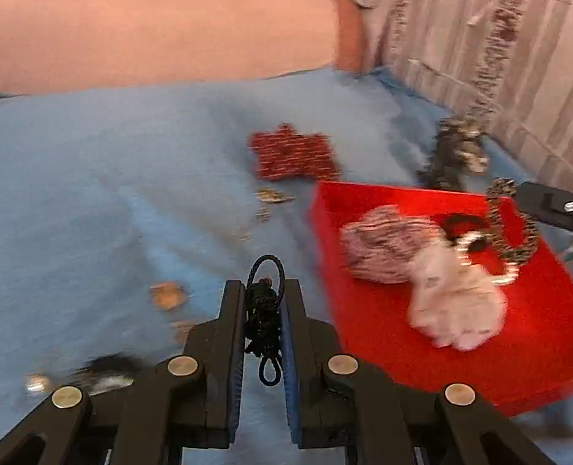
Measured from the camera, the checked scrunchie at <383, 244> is 30.6 centimetres away.
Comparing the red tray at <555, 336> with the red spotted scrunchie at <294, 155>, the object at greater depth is the red spotted scrunchie.
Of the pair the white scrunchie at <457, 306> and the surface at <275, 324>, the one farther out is the white scrunchie at <457, 306>.
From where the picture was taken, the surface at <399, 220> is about 32.7 centimetres away.
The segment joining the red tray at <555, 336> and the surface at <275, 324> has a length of 29.6 centimetres.
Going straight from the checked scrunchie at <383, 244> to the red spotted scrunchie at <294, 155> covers 13.3 centimetres.
